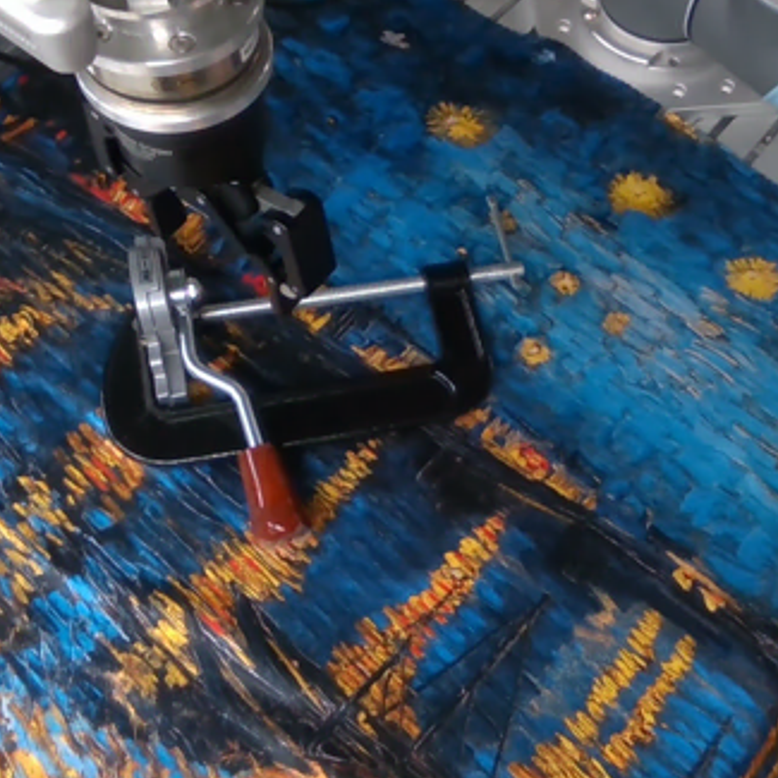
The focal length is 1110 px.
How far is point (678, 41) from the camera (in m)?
0.99
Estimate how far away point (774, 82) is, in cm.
88.4
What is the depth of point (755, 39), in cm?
86.9
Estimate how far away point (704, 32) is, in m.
0.91
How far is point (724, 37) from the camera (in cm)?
89.9
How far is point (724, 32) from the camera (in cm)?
89.6
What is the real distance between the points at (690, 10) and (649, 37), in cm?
7.4
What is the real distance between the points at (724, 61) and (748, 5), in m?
0.07
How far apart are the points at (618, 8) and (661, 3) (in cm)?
5.5
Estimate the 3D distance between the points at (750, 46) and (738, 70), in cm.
3.4
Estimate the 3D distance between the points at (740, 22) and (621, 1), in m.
0.13
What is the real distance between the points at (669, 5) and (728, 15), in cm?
6.1
